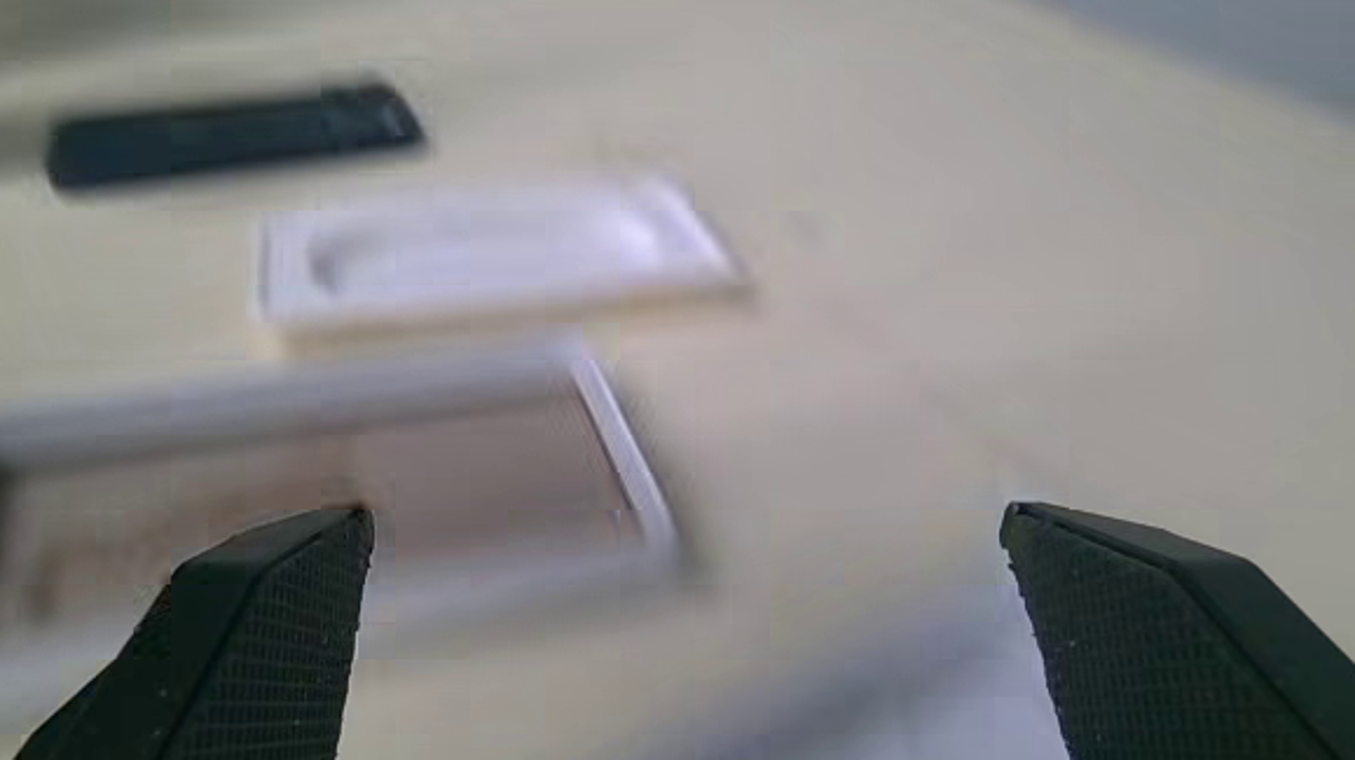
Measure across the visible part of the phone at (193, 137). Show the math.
Real size ~ 16.3 cm
Edge pixels: (48, 156), (410, 111)
Size in the image = sqrt((410 - 48)**2 + (156 - 111)**2) = 365 px
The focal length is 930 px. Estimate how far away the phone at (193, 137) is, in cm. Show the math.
Depth = focal length * real size / size in the image = 930 * 16.3 / 365 = 41.5 cm
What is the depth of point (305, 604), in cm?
8.1
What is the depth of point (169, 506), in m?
0.247
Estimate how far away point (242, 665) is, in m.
0.068
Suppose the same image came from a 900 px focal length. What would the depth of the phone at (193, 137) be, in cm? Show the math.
Depth = focal length * real size / size in the image = 900 * 16.3 / 365 = 40.2 cm
